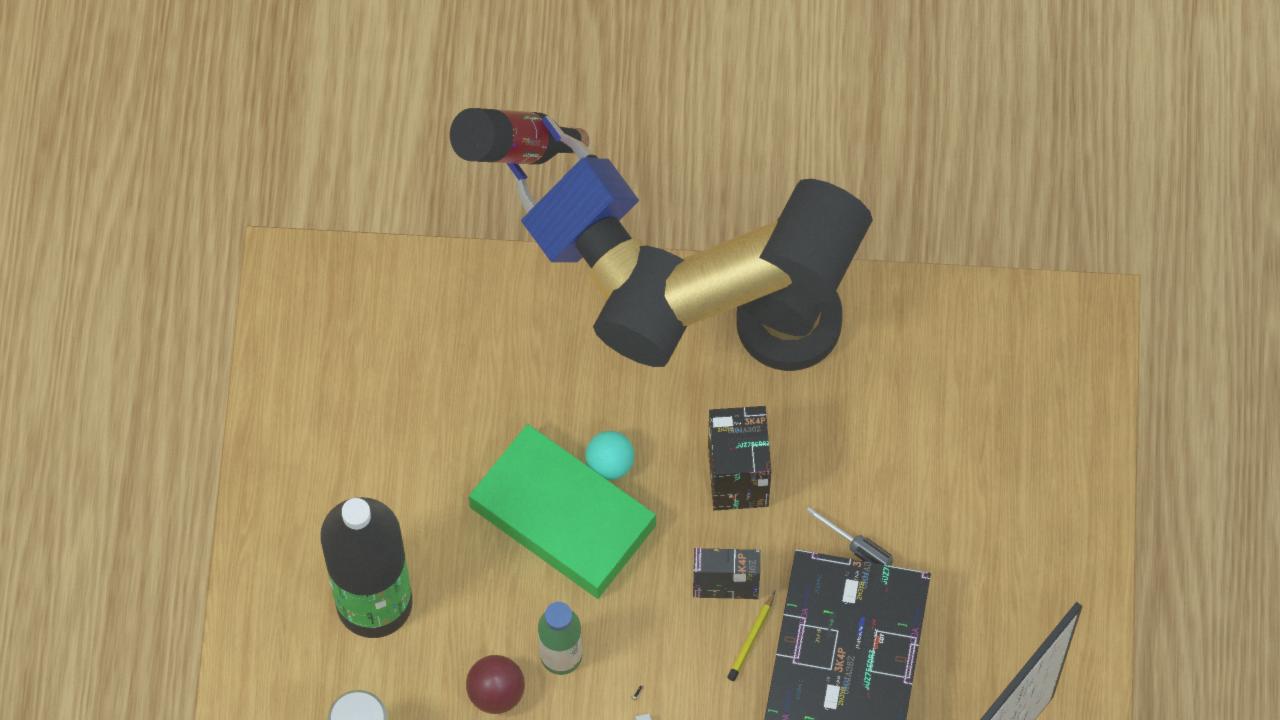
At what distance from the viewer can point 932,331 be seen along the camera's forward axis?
4.768 metres

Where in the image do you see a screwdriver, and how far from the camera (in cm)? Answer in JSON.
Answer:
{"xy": [859, 544], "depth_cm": 464.8}

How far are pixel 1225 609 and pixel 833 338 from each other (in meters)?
0.890

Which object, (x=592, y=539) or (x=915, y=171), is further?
(x=915, y=171)

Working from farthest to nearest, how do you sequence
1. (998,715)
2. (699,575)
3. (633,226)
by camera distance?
(633,226) > (699,575) > (998,715)

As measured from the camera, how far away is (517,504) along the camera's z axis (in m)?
4.646

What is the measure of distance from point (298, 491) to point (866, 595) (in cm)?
66.9

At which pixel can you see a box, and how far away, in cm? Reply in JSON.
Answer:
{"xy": [739, 458], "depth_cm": 458.1}

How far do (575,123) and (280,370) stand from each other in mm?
971

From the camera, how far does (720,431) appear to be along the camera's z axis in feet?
15.069

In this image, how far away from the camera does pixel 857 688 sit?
454.8 centimetres

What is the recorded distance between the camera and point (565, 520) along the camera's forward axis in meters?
4.639

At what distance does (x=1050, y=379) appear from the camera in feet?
15.570

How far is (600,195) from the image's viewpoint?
4.566 m

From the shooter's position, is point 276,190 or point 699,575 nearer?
point 699,575

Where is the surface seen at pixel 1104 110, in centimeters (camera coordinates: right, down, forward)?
(64.0, -34.4, 560.5)

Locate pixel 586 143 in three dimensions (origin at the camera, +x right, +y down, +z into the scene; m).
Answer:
(-0.062, -0.252, 4.736)

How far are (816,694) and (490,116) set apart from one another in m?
0.741

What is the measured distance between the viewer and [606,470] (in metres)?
4.660
